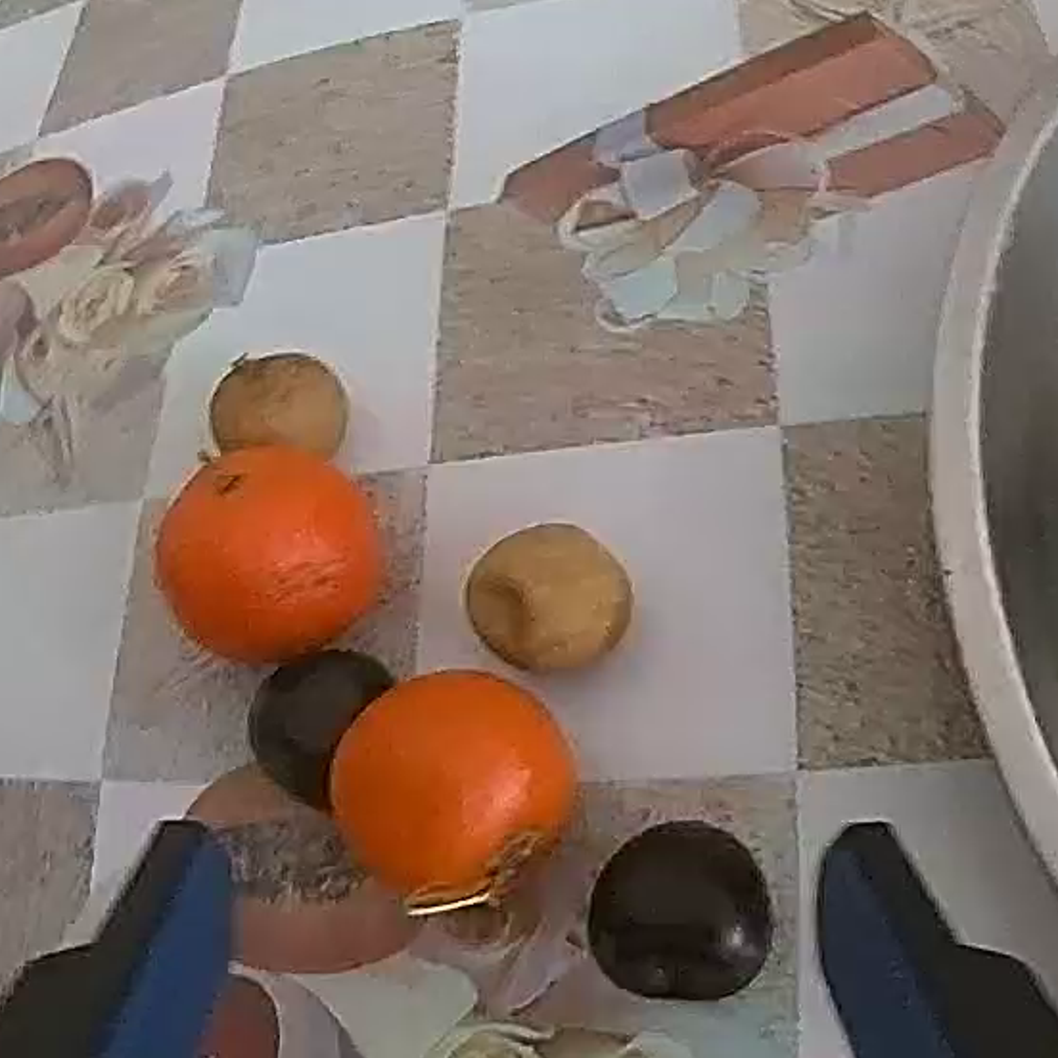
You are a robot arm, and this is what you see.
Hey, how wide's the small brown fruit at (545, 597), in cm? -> 2.4
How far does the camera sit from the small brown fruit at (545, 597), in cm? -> 18.3
